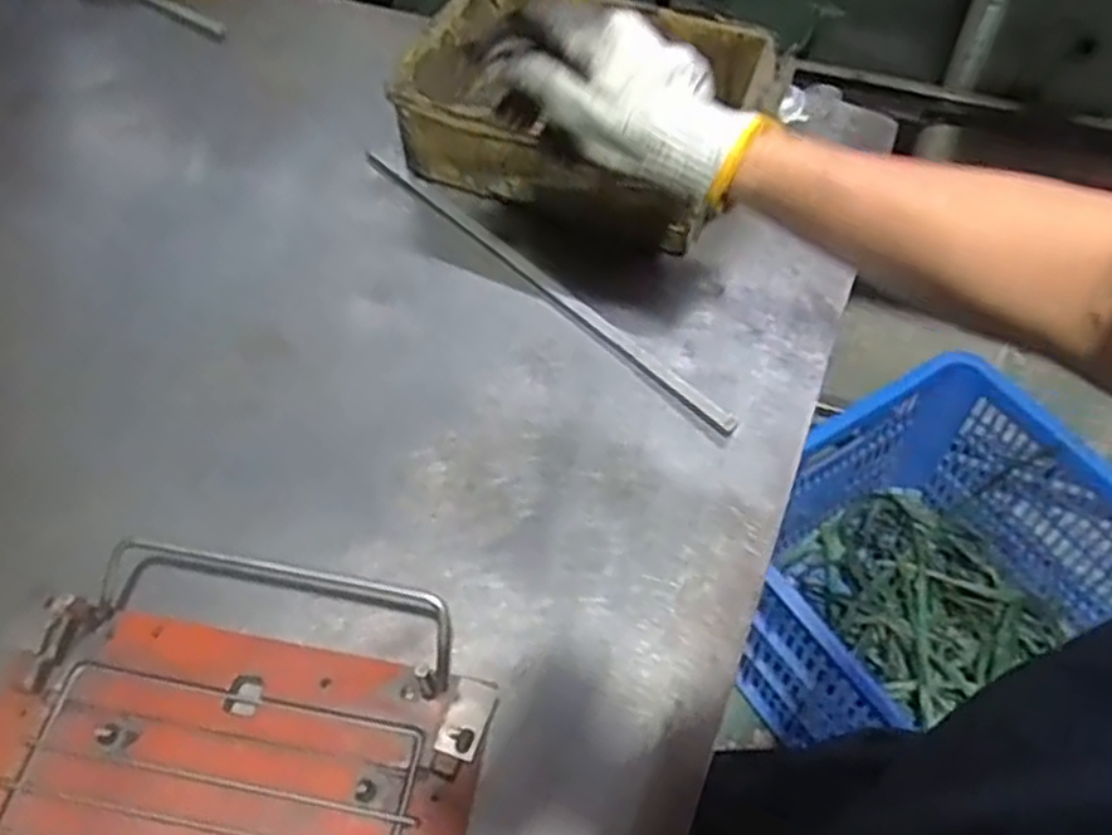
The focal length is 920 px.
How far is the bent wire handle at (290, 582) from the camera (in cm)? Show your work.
Opposite edges: (108, 560), (450, 652)
Physical span: about 18.9 cm
Span in the image = sqrt((450 - 108)^2 + (652 - 560)^2) = 354 px
Depth = focal length * physical span / span in the image = 920 * 18.9 / 354 = 49.1 cm
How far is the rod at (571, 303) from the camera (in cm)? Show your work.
Opposite edges: (370, 152), (732, 430)
Physical span: about 31.3 cm
Span in the image = sqrt((732 - 370)^2 + (430 - 152)^2) = 456 px
Depth = focal length * physical span / span in the image = 920 * 31.3 / 456 = 63.1 cm
